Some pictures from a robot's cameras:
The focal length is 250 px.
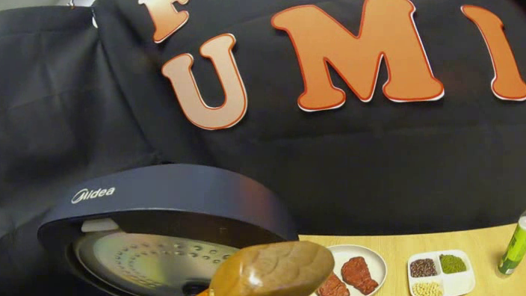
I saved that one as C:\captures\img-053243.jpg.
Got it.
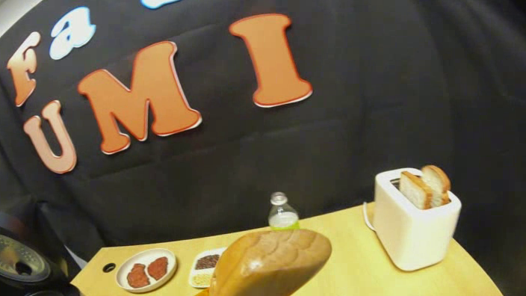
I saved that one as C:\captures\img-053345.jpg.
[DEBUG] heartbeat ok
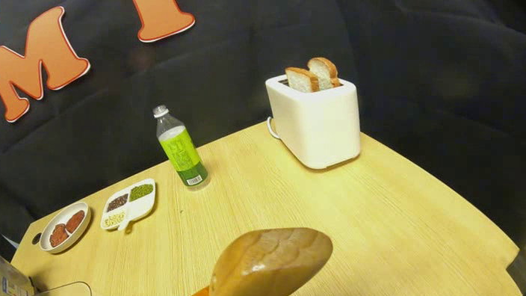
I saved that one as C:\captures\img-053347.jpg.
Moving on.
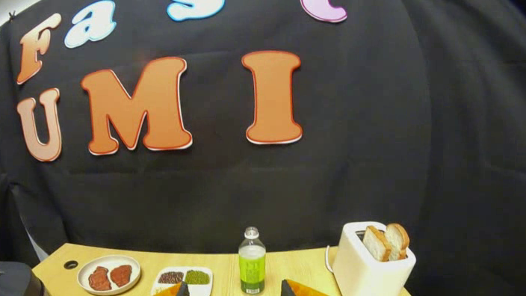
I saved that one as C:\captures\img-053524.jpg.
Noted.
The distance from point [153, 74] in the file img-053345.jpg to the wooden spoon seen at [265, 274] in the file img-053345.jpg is 687 mm.
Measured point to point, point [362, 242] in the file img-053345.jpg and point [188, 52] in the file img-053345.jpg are 735 mm apart.
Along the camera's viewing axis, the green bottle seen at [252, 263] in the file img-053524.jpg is 466 mm out.
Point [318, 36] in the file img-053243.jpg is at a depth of 500 mm.
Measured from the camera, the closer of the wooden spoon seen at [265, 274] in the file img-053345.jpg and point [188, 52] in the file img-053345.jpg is the wooden spoon seen at [265, 274] in the file img-053345.jpg.
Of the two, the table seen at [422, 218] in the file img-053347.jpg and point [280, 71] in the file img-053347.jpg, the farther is point [280, 71] in the file img-053347.jpg.
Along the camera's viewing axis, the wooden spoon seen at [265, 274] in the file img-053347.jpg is 67 mm out.
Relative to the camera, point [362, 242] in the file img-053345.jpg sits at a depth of 519 mm.
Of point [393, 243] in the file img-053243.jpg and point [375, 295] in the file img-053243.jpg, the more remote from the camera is point [393, 243] in the file img-053243.jpg.
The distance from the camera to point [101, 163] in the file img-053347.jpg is 647 mm.
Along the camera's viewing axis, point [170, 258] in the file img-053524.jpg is 665 mm out.
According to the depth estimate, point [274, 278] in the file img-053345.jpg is 67 mm from the camera.
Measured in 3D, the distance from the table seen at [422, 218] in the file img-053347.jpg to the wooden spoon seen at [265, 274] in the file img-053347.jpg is 320 mm.
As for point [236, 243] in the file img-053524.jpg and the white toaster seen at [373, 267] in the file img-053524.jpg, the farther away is point [236, 243] in the file img-053524.jpg.
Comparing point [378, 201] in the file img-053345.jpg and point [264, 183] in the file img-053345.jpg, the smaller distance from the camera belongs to point [378, 201] in the file img-053345.jpg.
